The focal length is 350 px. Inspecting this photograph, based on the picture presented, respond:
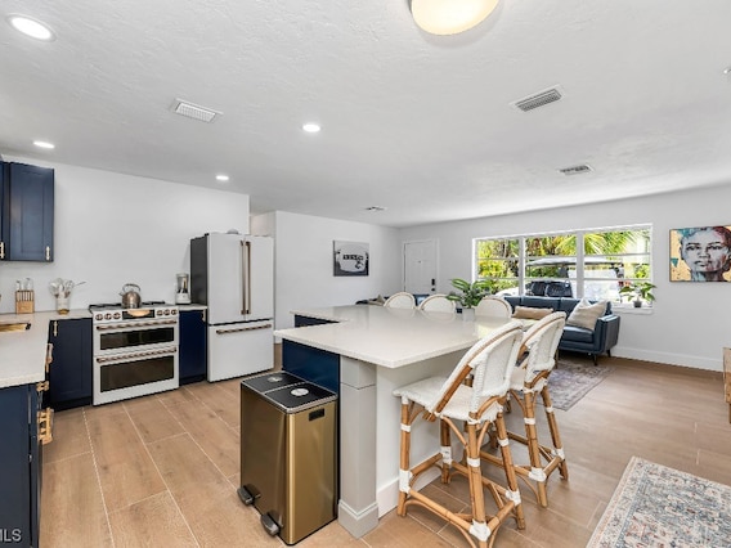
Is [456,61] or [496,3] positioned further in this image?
[456,61]

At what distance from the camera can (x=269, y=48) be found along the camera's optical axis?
5.84 feet

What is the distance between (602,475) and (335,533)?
6.00ft

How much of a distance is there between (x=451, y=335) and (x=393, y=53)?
1627 mm

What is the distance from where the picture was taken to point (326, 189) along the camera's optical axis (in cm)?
481

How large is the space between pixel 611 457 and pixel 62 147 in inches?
208

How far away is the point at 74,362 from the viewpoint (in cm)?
317

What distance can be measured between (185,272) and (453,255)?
549 centimetres

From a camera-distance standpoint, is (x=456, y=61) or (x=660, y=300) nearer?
(x=456, y=61)

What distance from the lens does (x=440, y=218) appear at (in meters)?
7.32

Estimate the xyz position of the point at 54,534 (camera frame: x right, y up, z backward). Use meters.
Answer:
(-1.58, -1.32, -1.69)

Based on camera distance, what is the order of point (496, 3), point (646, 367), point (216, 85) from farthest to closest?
1. point (646, 367)
2. point (216, 85)
3. point (496, 3)

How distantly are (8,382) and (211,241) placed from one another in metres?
2.87

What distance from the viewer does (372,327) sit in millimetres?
2447

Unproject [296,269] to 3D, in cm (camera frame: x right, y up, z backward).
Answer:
(-134, 9, -664)

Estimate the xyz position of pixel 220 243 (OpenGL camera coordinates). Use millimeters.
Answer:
(-1746, 364, -4093)

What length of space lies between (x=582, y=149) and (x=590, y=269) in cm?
356

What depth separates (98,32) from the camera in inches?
64.3

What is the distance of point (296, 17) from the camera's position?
157 centimetres

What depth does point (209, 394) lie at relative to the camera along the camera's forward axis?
3.70 m

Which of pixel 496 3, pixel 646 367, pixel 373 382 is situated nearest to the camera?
pixel 496 3

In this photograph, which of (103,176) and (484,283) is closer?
(484,283)

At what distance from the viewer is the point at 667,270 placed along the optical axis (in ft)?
17.5
